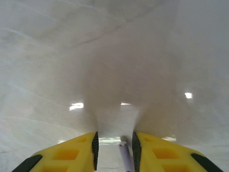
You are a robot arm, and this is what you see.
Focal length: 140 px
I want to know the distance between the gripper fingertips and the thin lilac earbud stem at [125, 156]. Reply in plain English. The separation between the fingertips and the thin lilac earbud stem at [125, 156] measures 17 millimeters.
